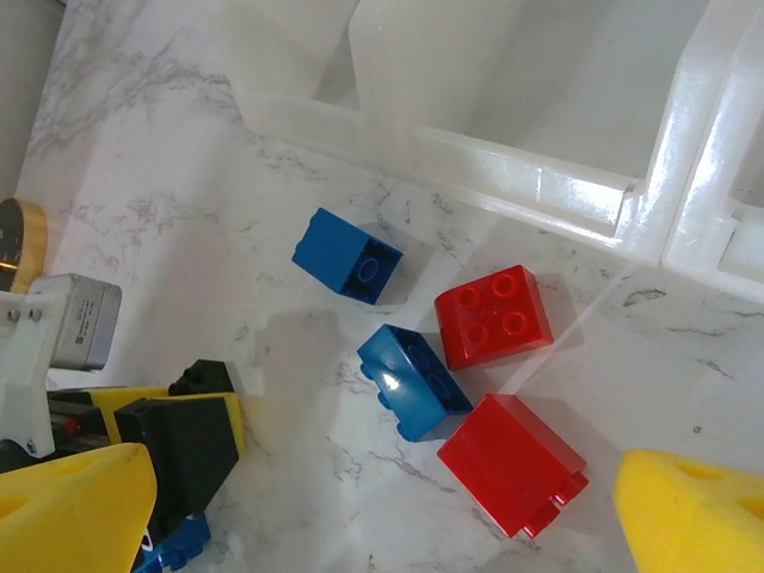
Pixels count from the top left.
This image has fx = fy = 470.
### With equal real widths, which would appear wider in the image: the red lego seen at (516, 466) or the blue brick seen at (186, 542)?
the red lego

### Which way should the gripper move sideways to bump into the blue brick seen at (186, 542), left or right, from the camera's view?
left

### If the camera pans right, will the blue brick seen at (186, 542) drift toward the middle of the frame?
no

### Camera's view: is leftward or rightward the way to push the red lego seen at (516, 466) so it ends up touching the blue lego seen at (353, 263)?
leftward

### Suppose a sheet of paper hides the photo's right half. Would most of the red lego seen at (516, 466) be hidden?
yes

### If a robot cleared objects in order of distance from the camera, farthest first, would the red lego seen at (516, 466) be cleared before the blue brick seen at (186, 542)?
no

